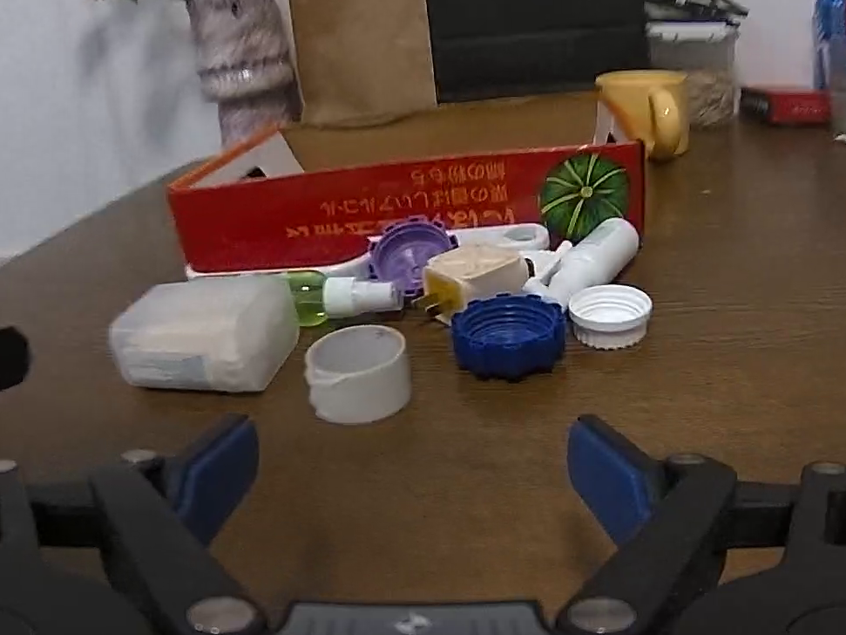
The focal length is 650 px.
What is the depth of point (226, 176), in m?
0.525
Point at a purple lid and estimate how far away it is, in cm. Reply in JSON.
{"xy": [408, 257], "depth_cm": 38.6}
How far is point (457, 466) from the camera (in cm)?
24.5
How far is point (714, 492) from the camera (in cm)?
8.2
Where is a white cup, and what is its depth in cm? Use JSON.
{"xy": [358, 371], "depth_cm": 27.3}
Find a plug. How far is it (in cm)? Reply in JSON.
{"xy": [469, 281], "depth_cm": 32.7}
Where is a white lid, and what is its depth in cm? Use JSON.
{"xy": [611, 317], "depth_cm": 30.9}
